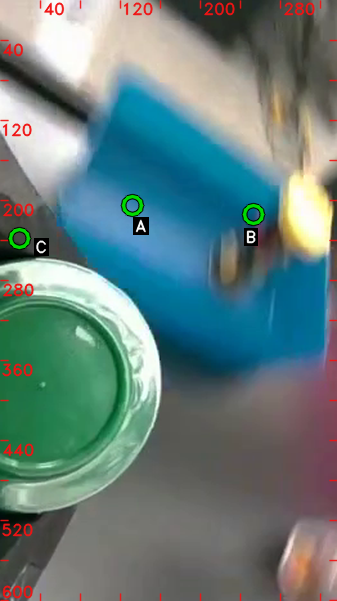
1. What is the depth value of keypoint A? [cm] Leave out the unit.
40.4
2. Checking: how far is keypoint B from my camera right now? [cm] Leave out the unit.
46.8
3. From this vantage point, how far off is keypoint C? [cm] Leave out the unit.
6.8
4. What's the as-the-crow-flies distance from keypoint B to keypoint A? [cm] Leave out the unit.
14.3
